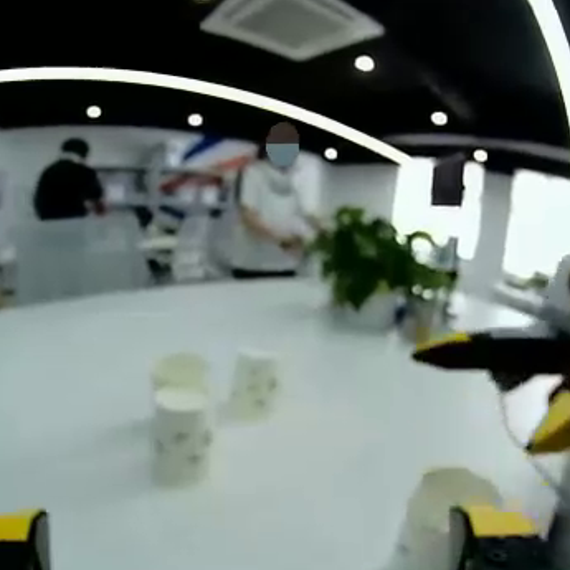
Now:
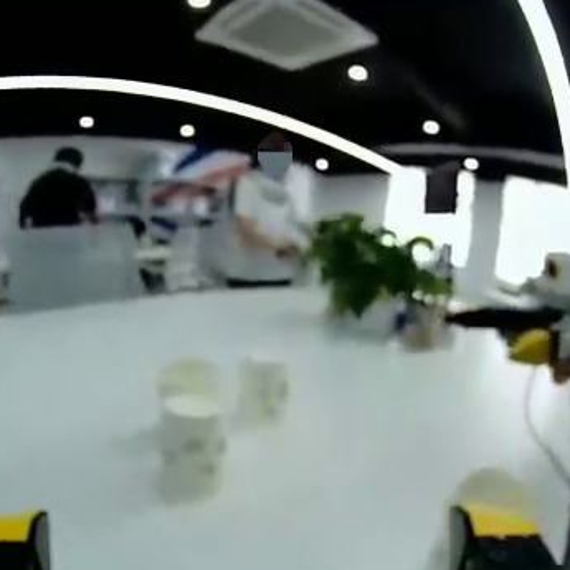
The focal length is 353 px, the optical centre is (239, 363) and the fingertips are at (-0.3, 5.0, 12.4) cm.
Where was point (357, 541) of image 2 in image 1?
[330, 530]
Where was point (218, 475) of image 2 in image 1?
[204, 464]
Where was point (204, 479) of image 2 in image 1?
[190, 469]
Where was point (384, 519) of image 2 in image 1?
[357, 510]
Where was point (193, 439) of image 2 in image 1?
[180, 431]
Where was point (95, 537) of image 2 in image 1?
[90, 525]
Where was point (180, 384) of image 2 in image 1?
[171, 378]
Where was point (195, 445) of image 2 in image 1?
[182, 437]
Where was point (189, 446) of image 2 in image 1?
[177, 438]
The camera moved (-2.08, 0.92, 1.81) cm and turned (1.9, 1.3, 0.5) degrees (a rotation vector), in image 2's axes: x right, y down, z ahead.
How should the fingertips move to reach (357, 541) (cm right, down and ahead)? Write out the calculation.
Match in image 1: (330, 530)
Lens distortion: too large to triangulate
Depth by eye ≈ 26.0 cm
Right of the camera ≈ 10.0 cm
Down from the camera ≈ 15.0 cm
Offset = (right, down, depth) − fingertips = (10.0, 15.0, 26.0) − (-0.3, 5.0, 12.4) = (10.3, 10.0, 13.6) cm
Between the fingers? no
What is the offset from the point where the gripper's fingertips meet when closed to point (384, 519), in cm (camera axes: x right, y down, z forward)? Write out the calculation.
Match in image 1: (357, 510)
Lens distortion: too large to triangulate
Depth by eye ≈ 28.2 cm
Right of the camera ≈ 13.3 cm
Down from the camera ≈ 14.3 cm
Offset = (right, down, depth) − fingertips = (13.3, 14.3, 28.2) − (-0.3, 5.0, 12.4) = (13.6, 9.3, 15.8) cm
Between the fingers? no
